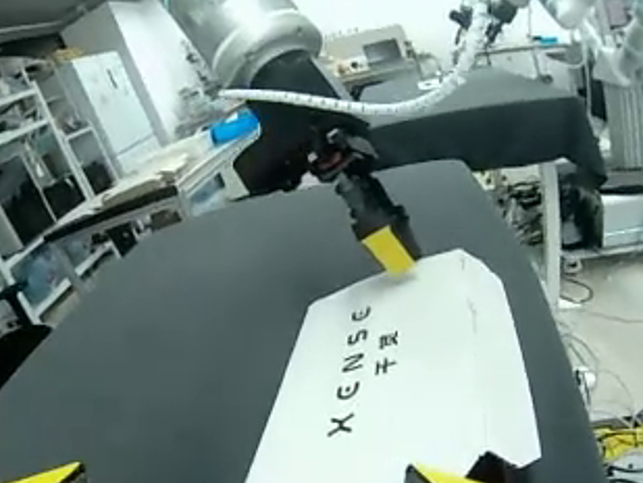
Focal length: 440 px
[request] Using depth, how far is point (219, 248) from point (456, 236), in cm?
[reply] around 38.5 cm
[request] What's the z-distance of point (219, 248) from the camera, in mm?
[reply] around 713 mm
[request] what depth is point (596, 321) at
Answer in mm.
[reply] around 1320 mm
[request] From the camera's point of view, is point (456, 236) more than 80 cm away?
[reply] no
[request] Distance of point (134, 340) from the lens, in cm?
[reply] around 51.2 cm
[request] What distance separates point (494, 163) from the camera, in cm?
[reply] around 120.4 cm
